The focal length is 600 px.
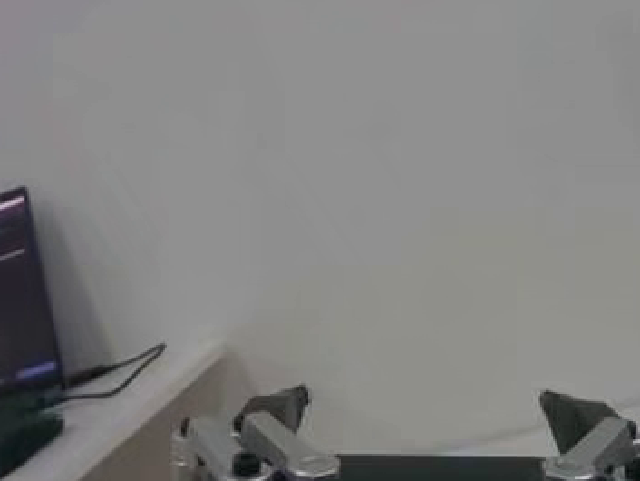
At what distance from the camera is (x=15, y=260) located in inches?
29.80

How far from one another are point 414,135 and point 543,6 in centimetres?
18.7

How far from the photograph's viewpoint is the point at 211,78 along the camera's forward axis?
27.81 inches

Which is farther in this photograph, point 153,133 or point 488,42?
point 153,133

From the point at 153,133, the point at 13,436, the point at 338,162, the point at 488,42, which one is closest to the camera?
the point at 13,436

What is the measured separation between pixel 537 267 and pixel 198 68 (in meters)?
0.443

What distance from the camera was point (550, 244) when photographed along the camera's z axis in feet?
2.050

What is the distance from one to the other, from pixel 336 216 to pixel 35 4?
434mm

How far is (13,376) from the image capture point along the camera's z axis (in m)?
0.750

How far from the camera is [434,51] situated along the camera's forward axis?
63.6 centimetres

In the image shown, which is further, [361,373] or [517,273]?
[361,373]

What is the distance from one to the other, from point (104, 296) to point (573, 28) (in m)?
0.624

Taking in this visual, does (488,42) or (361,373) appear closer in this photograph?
(488,42)

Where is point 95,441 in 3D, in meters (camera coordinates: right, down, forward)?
(-0.182, 0.165, 0.512)

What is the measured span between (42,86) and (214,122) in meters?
0.220

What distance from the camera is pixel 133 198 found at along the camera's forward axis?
748mm

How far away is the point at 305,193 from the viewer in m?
0.691

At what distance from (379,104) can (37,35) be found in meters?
0.418

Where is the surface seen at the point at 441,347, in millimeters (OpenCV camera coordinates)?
(140, 122, 669)

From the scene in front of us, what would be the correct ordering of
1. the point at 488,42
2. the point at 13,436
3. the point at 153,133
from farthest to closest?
the point at 153,133 > the point at 488,42 > the point at 13,436

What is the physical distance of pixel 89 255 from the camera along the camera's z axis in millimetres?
771

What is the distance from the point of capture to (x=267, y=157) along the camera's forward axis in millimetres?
698

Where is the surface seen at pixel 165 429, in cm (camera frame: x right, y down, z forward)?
(-19.0, 23.7, 77.4)
